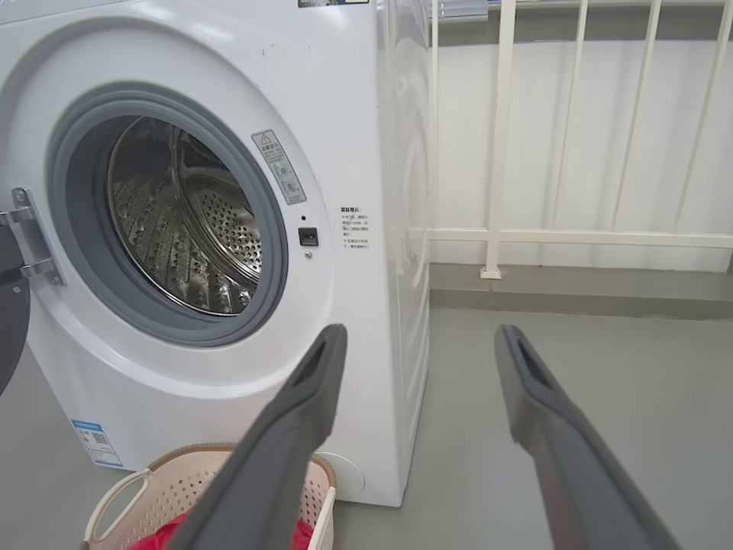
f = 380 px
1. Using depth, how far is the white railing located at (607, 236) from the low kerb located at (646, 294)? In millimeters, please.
~232 mm
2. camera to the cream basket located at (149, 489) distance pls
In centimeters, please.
~55.6 cm
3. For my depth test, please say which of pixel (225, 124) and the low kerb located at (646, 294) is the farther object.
the low kerb located at (646, 294)
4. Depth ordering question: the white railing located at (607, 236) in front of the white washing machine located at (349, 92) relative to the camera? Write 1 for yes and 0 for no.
0
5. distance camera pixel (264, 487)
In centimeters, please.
~6.3 cm
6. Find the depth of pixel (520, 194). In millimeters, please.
~1312 mm
